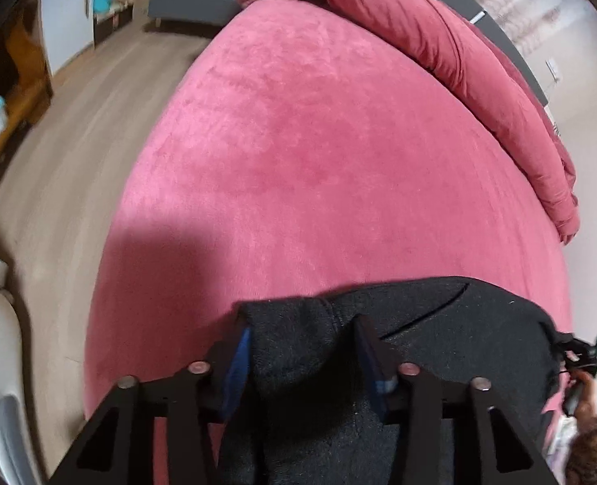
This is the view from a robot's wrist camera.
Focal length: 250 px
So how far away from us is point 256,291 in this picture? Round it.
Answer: 13 centimetres
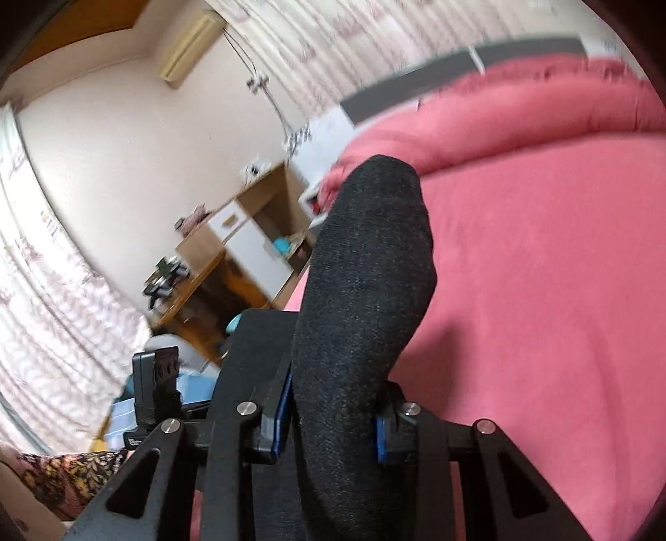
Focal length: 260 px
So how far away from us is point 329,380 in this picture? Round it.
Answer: 8 centimetres
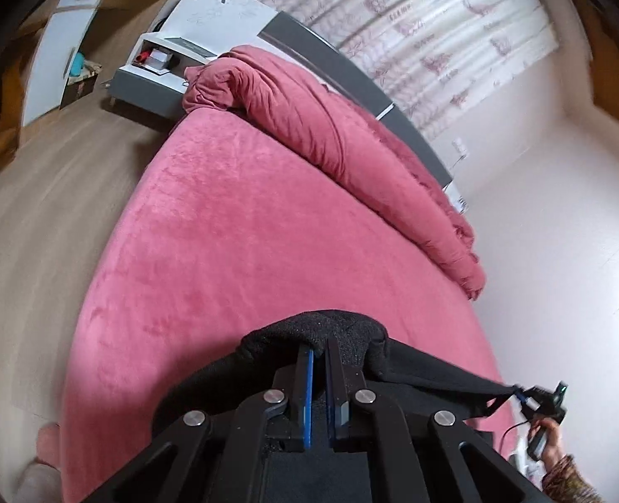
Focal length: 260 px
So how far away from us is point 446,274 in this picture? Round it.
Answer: 114 centimetres
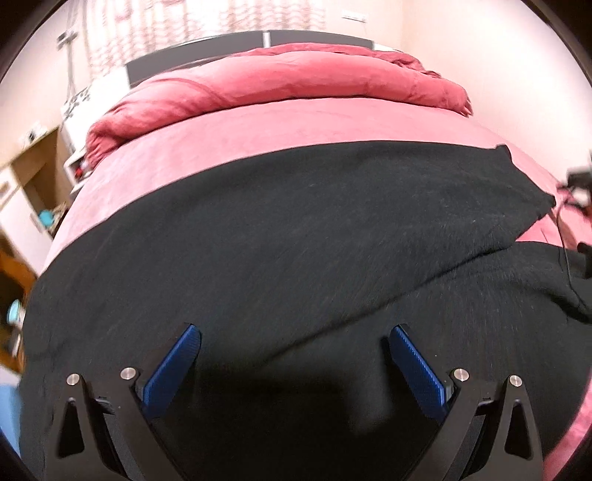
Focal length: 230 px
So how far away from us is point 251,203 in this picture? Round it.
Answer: 19 centimetres
